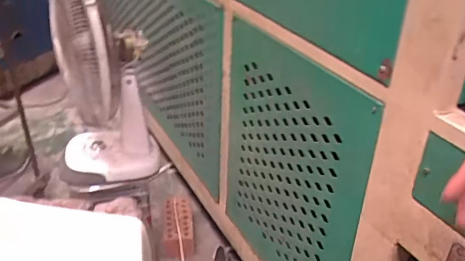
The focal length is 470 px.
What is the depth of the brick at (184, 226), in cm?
173.5
